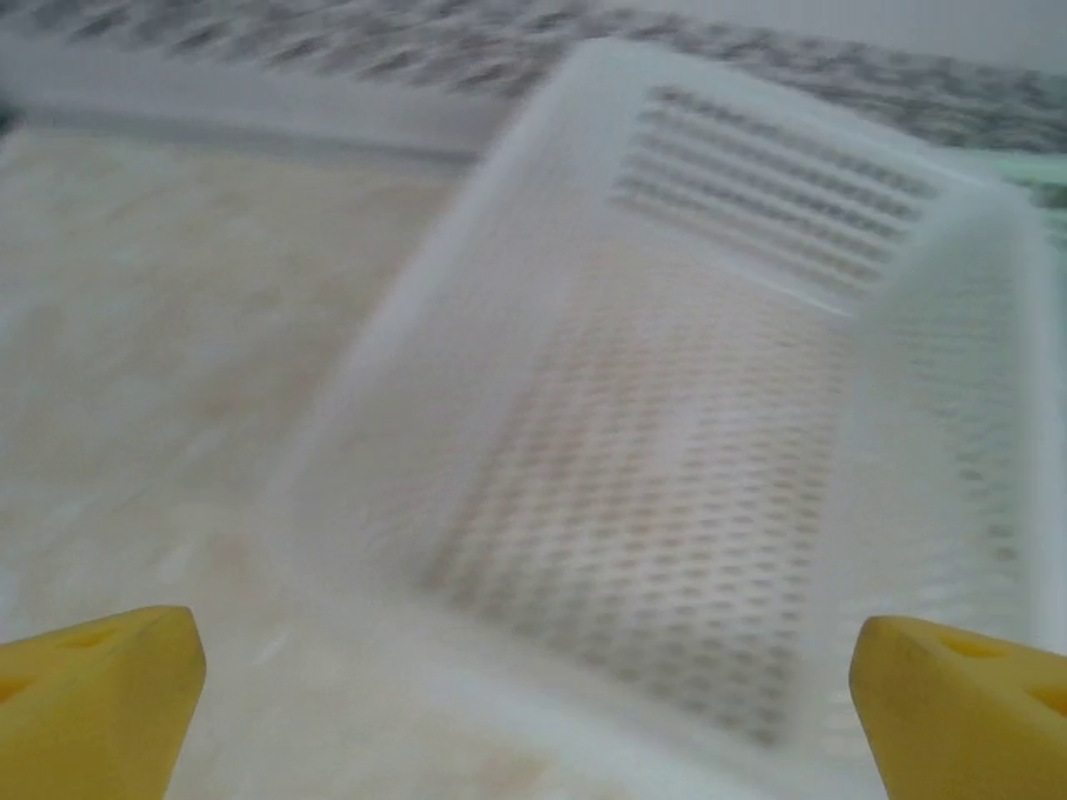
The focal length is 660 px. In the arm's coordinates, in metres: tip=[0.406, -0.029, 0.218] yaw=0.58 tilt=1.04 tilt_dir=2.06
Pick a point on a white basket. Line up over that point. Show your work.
White basket: at (697, 400)
Where the gripper would land: (444, 763)
Error right in the image ≈ 0.128 m
Error up in the image ≈ 0.183 m
Image right, in the arm's axes = (cos(yaw), sin(yaw)) = (cos(0.58), sin(0.58)) = (0.836, 0.548)
Image up, in the arm's axes = (-sin(yaw), cos(yaw)) = (-0.548, 0.836)
Move = error right * image right + error up * image up = 0.128 * (0.836, 0.548) + 0.183 * (-0.548, 0.836) = (0.007, 0.223) m
Target = tip + move = (0.406, -0.029) + (0.007, 0.223) = (0.413, 0.194) m
Distance to move = sqrt(0.007^2 + 0.223^2) = 0.223 m
Lined up before moving (within 0.02 m)? 0.223 >= 0.02, so no
